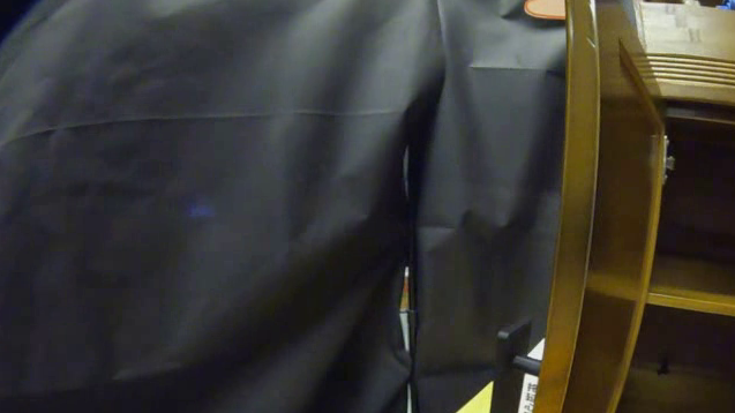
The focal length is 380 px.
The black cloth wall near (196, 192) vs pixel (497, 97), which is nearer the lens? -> The black cloth wall near (196, 192), by the look of it.
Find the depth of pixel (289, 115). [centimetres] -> It's roughly 53 centimetres from the lens.
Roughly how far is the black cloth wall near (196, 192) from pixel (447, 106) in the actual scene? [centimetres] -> Somewhere around 46 centimetres.
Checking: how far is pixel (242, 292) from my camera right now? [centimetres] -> About 49 centimetres.
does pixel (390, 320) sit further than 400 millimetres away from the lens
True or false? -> True
